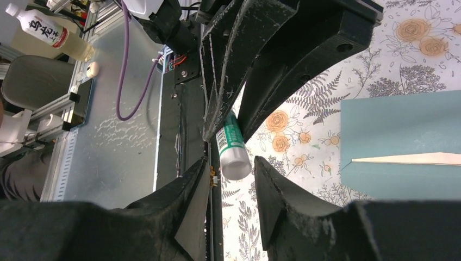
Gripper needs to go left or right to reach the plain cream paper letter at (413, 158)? Right, as far as I can tell.
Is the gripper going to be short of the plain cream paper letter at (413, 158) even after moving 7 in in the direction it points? No.
